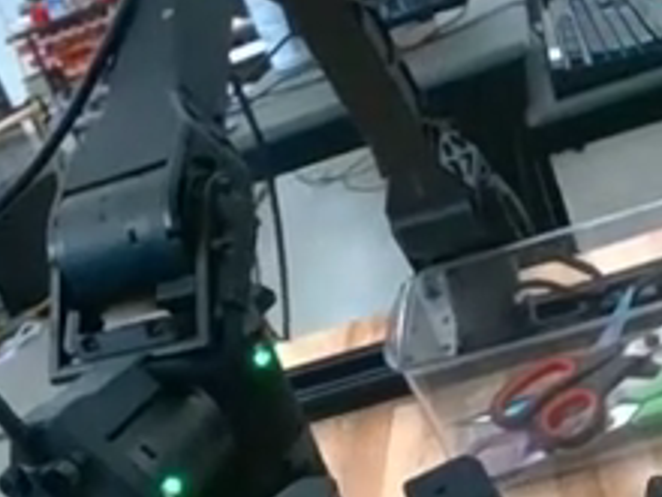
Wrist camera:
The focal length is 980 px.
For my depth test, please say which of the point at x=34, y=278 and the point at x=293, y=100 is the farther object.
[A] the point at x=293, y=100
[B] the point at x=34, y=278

B

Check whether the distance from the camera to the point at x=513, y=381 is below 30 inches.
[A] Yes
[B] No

A

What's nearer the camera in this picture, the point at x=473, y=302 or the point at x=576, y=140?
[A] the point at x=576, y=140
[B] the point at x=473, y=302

B

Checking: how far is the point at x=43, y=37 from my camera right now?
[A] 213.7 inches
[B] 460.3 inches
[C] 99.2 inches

A

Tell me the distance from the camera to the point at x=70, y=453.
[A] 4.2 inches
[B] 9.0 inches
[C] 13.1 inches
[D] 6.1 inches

C

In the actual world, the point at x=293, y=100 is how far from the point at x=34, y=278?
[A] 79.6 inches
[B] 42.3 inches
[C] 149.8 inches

C

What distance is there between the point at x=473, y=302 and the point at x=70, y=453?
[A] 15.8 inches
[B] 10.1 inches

A

